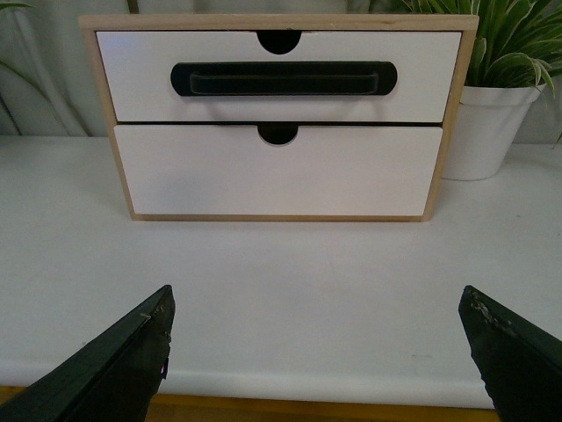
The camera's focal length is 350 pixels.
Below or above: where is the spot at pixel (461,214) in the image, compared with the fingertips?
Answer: Above.
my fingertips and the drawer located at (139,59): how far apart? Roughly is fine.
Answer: 12 inches.
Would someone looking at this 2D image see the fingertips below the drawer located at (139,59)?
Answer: Yes.
